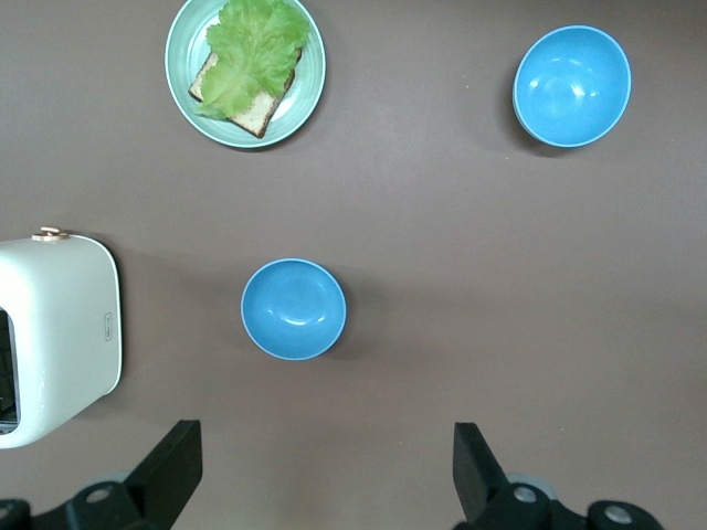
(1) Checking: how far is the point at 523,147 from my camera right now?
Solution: 54.9 centimeters.
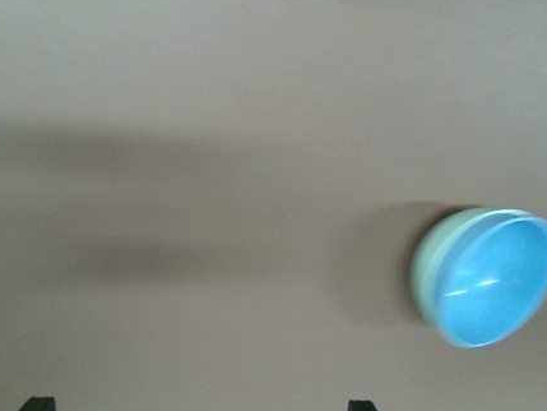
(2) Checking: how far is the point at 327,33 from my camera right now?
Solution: 40.2 centimeters.
